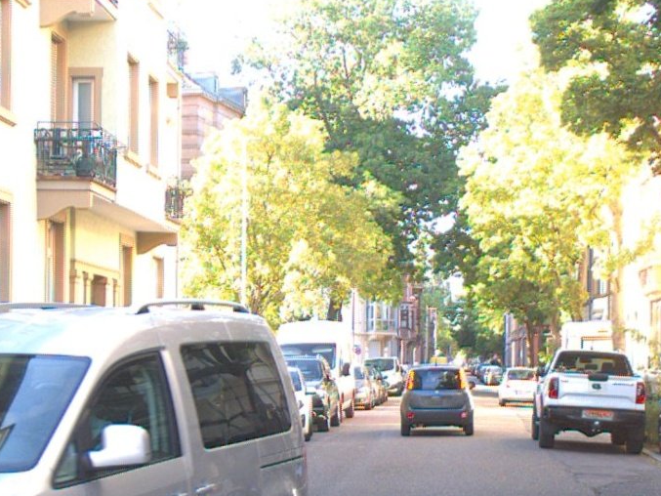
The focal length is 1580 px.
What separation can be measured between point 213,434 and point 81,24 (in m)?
23.2

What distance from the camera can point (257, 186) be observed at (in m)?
58.7

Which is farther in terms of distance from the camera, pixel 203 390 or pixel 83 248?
pixel 83 248

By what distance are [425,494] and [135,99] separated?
15548 millimetres

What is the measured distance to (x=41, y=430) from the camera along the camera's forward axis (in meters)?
8.71

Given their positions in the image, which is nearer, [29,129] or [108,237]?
[29,129]

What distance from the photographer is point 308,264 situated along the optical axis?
5675 cm

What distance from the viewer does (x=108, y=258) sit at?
3339cm

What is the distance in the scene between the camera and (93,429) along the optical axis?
26.9 feet

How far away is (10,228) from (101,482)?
19911mm

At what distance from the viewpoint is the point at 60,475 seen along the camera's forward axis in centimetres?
686

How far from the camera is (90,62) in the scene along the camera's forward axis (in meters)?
30.3

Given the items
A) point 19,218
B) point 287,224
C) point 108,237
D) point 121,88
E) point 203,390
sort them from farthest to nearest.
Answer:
point 287,224
point 108,237
point 121,88
point 19,218
point 203,390

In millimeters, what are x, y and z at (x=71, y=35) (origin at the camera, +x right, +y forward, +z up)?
(-4969, 30373, 3874)

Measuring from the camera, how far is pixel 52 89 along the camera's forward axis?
96.5 ft

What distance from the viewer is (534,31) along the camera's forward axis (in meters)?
31.4

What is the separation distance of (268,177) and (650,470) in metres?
35.2

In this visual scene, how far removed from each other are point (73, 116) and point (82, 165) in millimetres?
2467

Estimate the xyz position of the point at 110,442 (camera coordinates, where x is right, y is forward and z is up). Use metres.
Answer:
(-1.02, 7.25, -0.86)

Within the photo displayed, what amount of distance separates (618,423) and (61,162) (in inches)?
441

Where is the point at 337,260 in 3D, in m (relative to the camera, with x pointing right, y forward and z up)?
(0.21, 57.57, -0.43)

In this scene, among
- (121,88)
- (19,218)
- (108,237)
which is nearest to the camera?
(19,218)

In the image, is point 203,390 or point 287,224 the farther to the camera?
point 287,224
